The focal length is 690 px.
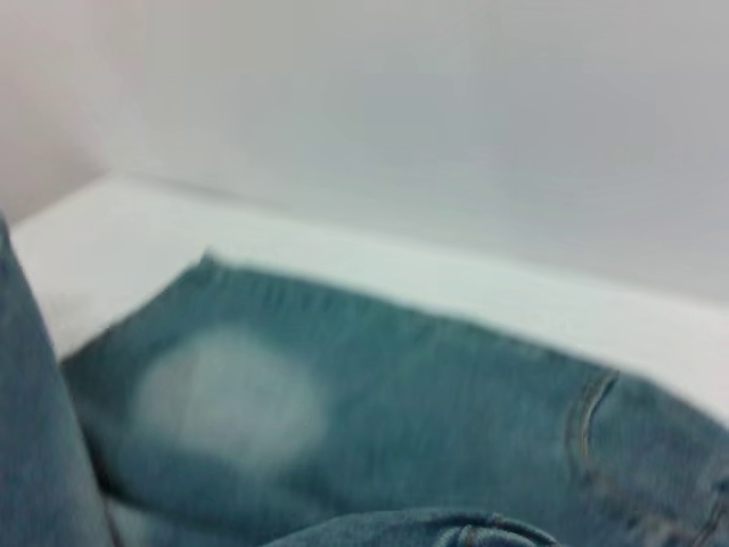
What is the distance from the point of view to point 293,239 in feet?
1.95

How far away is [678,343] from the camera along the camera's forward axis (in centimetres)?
36.9

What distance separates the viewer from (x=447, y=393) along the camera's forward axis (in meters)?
0.37

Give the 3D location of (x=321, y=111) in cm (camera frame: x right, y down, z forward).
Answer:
(-3.7, -11.9, 50.3)

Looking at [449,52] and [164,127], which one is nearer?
[449,52]

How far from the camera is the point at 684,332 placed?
374 millimetres

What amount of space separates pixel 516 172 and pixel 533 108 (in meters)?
0.04

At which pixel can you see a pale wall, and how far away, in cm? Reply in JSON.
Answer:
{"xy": [457, 115], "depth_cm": 42.0}

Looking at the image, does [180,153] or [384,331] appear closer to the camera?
[384,331]

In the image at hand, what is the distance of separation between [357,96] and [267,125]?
11.7 centimetres

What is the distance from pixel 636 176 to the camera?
0.37m

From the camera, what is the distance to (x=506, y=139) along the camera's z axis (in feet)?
1.33

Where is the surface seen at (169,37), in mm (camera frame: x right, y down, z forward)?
(-169, -198, 579)

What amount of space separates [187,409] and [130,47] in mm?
370

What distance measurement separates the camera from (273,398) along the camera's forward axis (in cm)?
40.5

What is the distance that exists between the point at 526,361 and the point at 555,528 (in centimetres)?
10.5

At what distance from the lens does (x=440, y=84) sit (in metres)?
0.41

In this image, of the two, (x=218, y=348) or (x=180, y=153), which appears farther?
(x=180, y=153)
